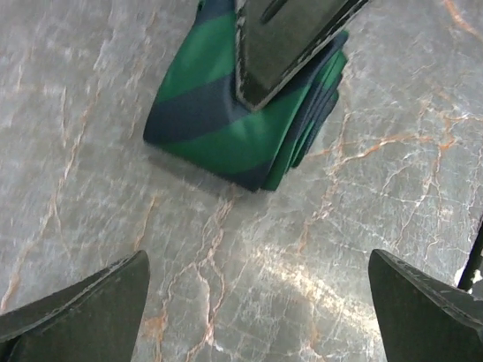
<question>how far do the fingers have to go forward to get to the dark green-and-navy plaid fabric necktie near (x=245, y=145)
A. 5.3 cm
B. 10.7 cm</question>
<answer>A</answer>
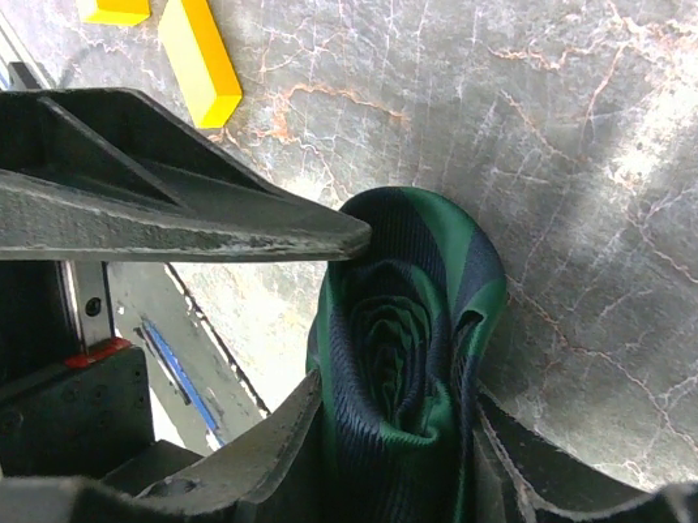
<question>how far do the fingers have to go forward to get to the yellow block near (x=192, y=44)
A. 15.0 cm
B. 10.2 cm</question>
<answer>A</answer>
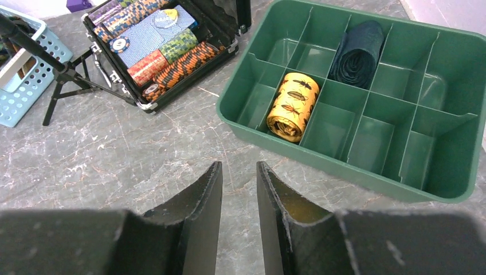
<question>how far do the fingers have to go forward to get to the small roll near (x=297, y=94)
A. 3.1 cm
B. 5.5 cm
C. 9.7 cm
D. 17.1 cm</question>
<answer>D</answer>
